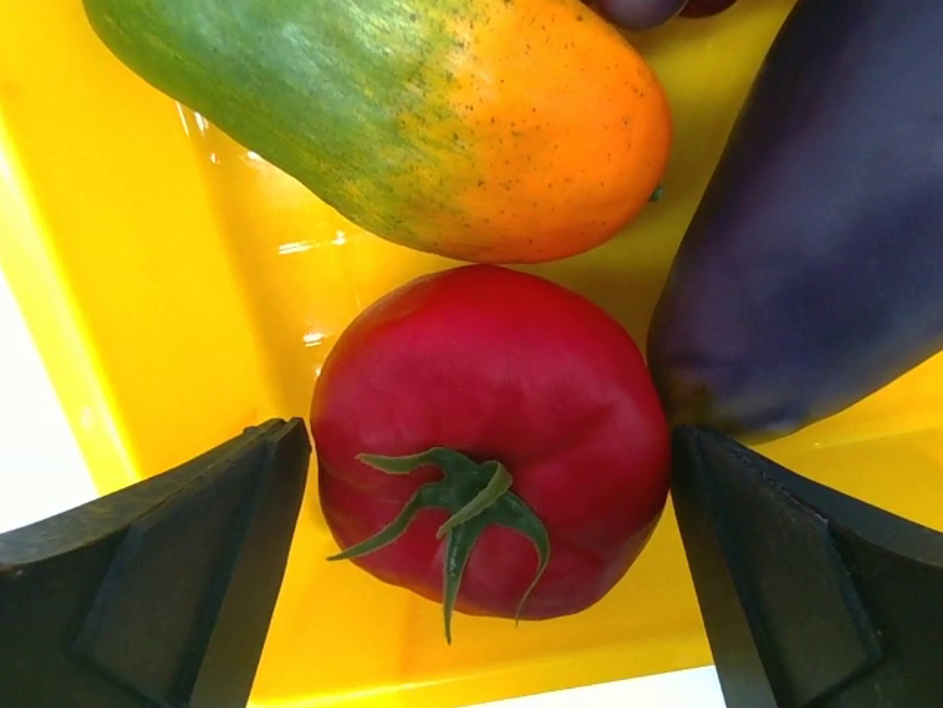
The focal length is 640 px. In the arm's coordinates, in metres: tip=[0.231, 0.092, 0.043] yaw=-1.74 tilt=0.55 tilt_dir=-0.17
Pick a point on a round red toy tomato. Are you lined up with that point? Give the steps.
Round red toy tomato: at (488, 427)
Going straight down, the gripper lands at: (486, 431)
Error right in the image: about 0.001 m
Error up in the image: about 0.013 m
Image right, in the arm's axes = (cos(yaw), sin(yaw)) = (cos(-1.74), sin(-1.74)) = (-0.168, -0.986)
Image up, in the arm's axes = (-sin(yaw), cos(yaw)) = (0.986, -0.168)
Move = error right * image right + error up * image up = 0.001 * (-0.168, -0.986) + 0.013 * (0.986, -0.168) = (0.013, -0.003) m
Goal = tip + move = (0.231, 0.092) + (0.013, -0.003) = (0.244, 0.089) m
Distance to move = sqrt(0.013^2 + (-0.003)^2) = 0.013 m
Lined up (within 0.02 m)? 0.013 < 0.02, so yes
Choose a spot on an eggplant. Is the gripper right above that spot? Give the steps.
Eggplant: at (918, 191)
Going straight down, the gripper lands at: (486, 431)
Error right in the image: about 0.073 m
Error up in the image: about 0.057 m
Image right, in the arm's axes = (cos(yaw), sin(yaw)) = (cos(-1.74), sin(-1.74)) = (-0.168, -0.986)
Image up, in the arm's axes = (-sin(yaw), cos(yaw)) = (0.986, -0.168)
Move = error right * image right + error up * image up = 0.073 * (-0.168, -0.986) + 0.057 * (0.986, -0.168) = (0.044, -0.082) m
Goal = tip + move = (0.231, 0.092) + (0.044, -0.082) = (0.275, 0.010) m
Distance to move = sqrt(0.044^2 + (-0.082)^2) = 0.093 m
Lined up (within 0.02 m)? 0.093 >= 0.02, so no
